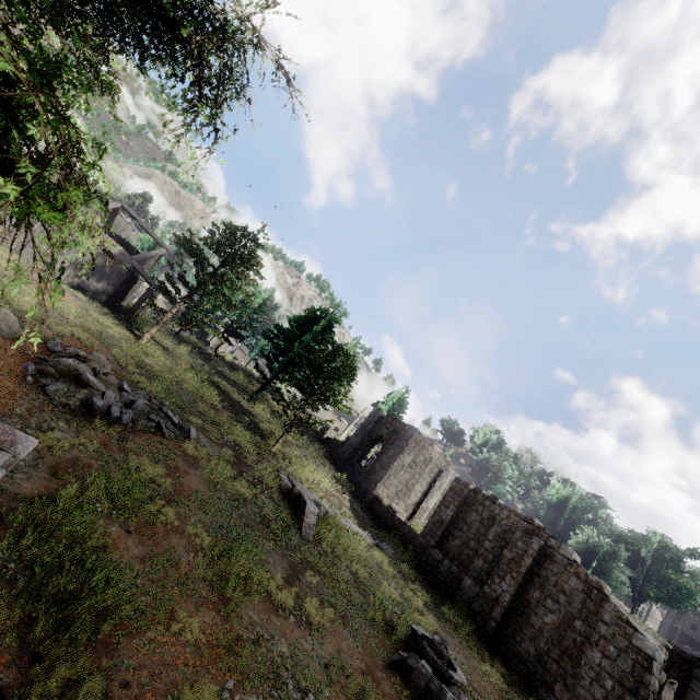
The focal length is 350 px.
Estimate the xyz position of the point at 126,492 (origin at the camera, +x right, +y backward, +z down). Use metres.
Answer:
(-5.53, -8.66, 3.53)

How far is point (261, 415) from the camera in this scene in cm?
2716

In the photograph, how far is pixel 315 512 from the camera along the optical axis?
15.5 meters

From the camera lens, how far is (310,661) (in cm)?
834

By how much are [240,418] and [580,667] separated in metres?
19.8

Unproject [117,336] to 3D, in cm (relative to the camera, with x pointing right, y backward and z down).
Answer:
(-1285, -1934, -76)

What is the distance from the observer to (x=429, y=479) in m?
28.8

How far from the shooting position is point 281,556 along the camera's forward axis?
11.9 m

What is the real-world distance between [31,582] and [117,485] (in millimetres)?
2677

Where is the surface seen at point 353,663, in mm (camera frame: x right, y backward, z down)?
(101, -9273, 8303)

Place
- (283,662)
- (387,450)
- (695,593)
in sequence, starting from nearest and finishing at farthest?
1. (283,662)
2. (387,450)
3. (695,593)

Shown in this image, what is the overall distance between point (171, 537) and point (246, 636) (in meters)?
2.95

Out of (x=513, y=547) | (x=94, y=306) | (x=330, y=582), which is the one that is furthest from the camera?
(x=94, y=306)

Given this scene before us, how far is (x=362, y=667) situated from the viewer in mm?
9312

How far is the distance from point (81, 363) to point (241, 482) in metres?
7.05

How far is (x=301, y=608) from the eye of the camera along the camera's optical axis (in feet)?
32.3

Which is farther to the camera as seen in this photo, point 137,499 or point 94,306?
point 94,306

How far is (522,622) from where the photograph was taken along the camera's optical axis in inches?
618

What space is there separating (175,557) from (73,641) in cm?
324

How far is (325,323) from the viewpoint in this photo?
98.6ft

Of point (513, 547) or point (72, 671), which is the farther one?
point (513, 547)

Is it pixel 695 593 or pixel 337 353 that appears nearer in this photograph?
pixel 337 353

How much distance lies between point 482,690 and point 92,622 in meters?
13.0
